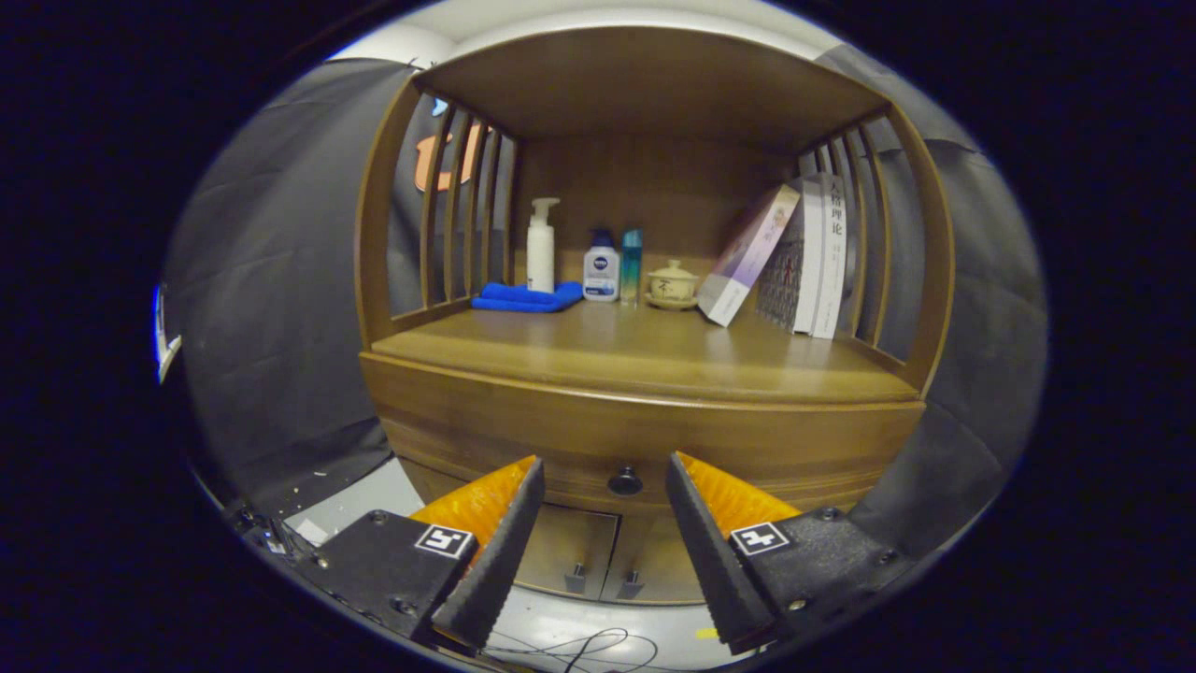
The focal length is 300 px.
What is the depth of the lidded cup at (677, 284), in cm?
46.0
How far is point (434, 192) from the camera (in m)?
0.285
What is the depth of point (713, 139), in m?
0.388
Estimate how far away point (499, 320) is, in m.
0.350
